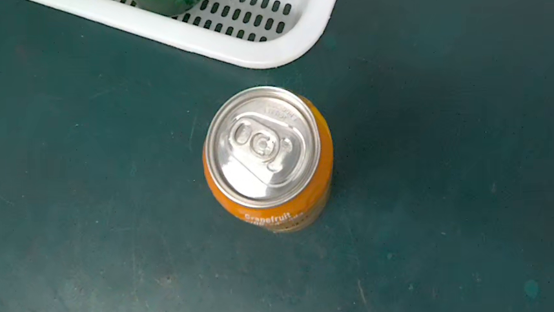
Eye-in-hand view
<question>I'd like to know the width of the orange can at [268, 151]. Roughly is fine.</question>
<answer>Approx. 6 centimetres.</answer>
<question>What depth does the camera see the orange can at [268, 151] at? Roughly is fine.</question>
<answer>Approx. 21 centimetres.</answer>
